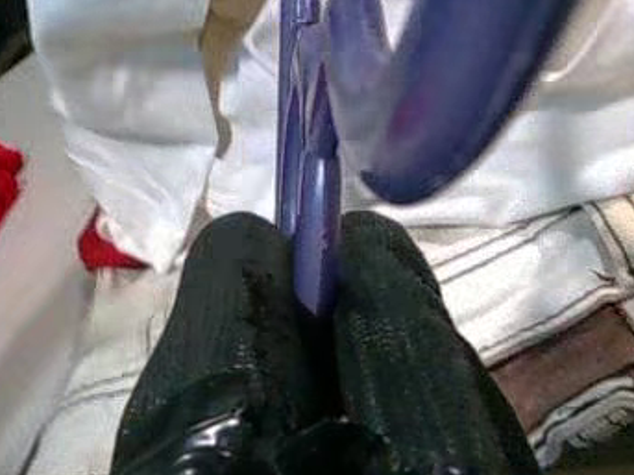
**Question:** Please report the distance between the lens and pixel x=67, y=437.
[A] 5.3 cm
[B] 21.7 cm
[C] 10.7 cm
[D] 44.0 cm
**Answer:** [B]

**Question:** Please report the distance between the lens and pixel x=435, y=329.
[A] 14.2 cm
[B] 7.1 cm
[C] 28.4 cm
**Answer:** [B]

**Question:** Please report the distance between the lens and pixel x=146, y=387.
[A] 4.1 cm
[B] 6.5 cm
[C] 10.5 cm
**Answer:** [B]

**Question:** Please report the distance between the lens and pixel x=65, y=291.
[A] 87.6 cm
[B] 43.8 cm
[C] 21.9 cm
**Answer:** [B]

